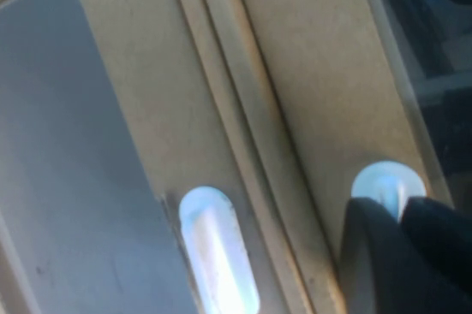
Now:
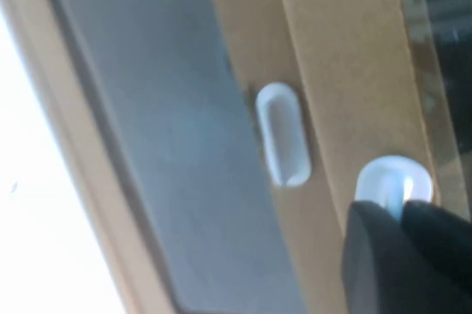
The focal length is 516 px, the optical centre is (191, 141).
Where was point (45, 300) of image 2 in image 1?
out of view
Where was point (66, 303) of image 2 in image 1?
out of view
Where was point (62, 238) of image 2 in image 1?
out of view
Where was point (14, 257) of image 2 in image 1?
out of view
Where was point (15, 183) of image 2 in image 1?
out of view
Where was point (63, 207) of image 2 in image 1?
out of view
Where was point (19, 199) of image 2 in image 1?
out of view
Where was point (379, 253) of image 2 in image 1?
on the gripper
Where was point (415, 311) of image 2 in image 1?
on the gripper
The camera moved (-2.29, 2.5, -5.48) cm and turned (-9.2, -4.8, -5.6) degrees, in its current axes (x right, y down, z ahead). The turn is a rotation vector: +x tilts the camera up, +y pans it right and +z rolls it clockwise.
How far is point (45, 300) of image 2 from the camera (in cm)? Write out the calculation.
Match in image 1: out of view, so can't triangulate
Estimated depth ~ 25.2 cm
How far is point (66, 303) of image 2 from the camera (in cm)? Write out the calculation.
Match in image 1: out of view, so can't triangulate
Estimated depth ~ 26.0 cm
